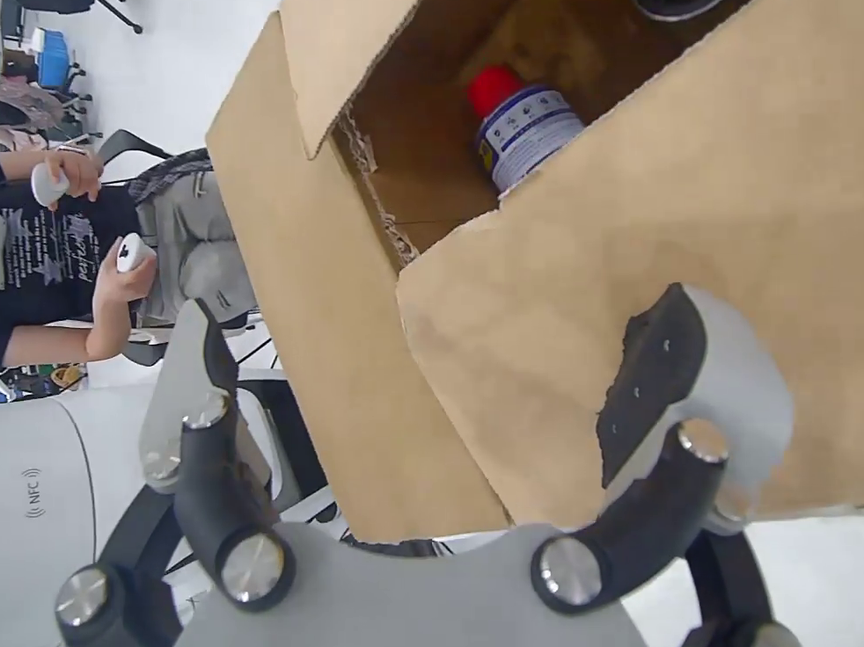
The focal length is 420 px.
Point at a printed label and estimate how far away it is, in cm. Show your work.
Pixel: (535, 132)
Edge pixels: (484, 164), (564, 99)
Span in pixels = sqrt((564 - 484)^2 + (164 - 99)^2) = 103 px
Physical span: about 6.4 cm
Depth = focal length * physical span / span in pixels = 420 * 6.4 / 103 = 26.1 cm
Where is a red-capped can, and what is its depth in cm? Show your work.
Pixel: (497, 90)
Edge pixels: (477, 146), (549, 87)
Span in pixels = sqrt((549 - 477)^2 + (146 - 87)^2) = 93 px
Physical span: about 5.9 cm
Depth = focal length * physical span / span in pixels = 420 * 5.9 / 93 = 26.6 cm
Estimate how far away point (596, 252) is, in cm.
13.4
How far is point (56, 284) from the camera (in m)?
0.728
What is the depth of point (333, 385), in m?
0.242
